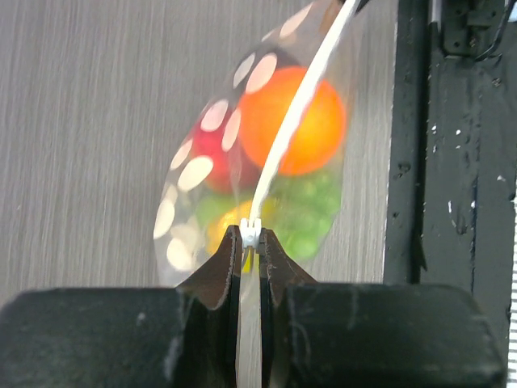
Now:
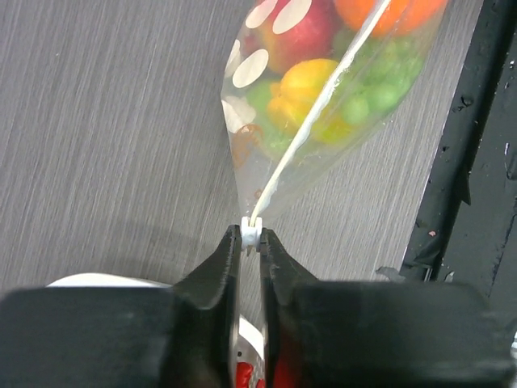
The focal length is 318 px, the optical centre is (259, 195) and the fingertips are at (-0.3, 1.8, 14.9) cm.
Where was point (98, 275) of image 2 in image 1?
out of view
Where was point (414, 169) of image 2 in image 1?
[369, 244]
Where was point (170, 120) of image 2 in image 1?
[132, 246]
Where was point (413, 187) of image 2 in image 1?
[372, 260]
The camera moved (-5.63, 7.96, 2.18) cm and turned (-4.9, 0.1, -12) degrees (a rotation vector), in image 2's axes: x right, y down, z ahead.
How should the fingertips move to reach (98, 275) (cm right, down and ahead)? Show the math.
In image 1: out of view, so can't triangulate
Depth by eye: about 26.8 cm
Right of the camera = (x - centre x) * depth / focal length = (98 - 259) * 26.8 / 318 = -13.6 cm
Down from the camera = (y - centre y) * depth / focal length = (275 - 195) * 26.8 / 318 = 6.7 cm
Offset = (right, down, depth) - fingertips = (-13.6, 6.7, 26.8) - (-0.3, 1.8, 14.9) = (-13.3, 4.9, 11.9) cm
If I closed now, would that point be between the fingertips? no
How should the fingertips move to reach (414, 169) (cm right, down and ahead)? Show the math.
In image 1: (369, 244)
Lens distortion: small
With the camera's turn undone = (369, 244) rotated by (4.9, -0.1, 12) degrees = (357, 238)
Parallax in y = 238 - 169 = 69 px
Pixels from centre = 238 - 195 = 43 px
Depth = (focal length * move down - pixels from centre * move ahead) / parallax = (318 * 7.96 - 43 * 2.18) / 69 = (2531.28 - 93.74) / 69 = 2437.54 / 69 = 35.3 cm
Right of the camera: about 17.5 cm
Down from the camera: about -3.0 cm
Offset = (right, down, depth) - fingertips = (17.5, -3.0, 35.3) - (-0.3, 1.8, 14.9) = (17.8, -4.8, 20.4) cm
If I closed now, would that point be between the fingertips? no
